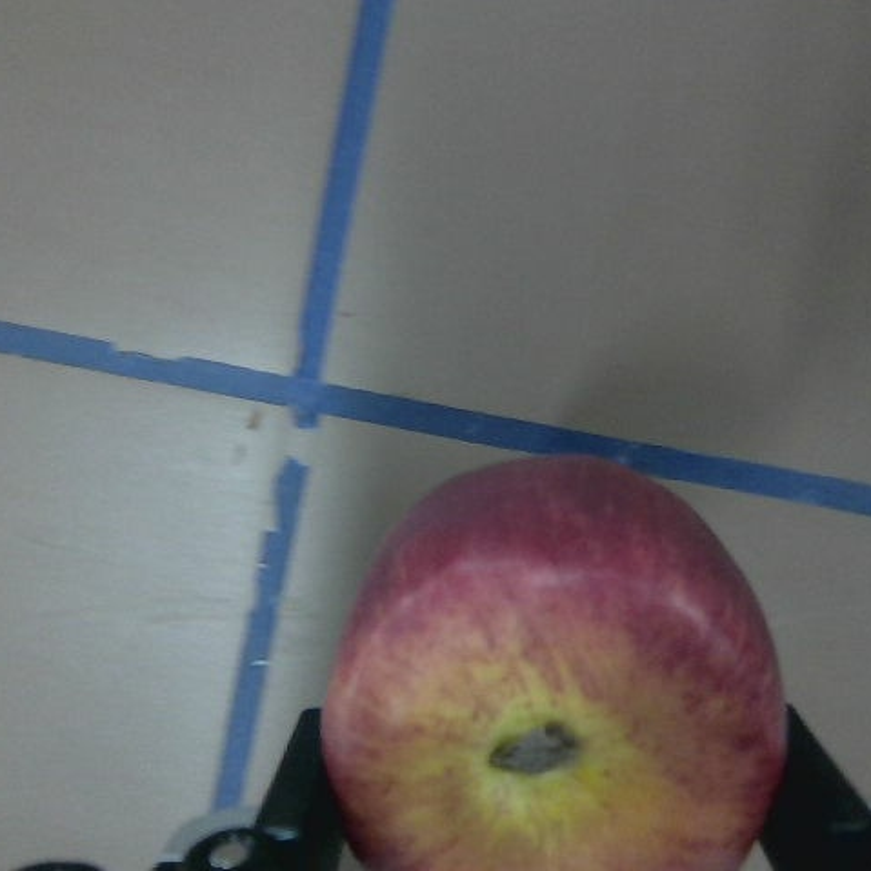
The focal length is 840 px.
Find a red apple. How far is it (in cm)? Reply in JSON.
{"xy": [555, 697], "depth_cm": 12.1}
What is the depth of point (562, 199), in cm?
26.0
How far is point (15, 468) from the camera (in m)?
0.278
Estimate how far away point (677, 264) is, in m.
0.261
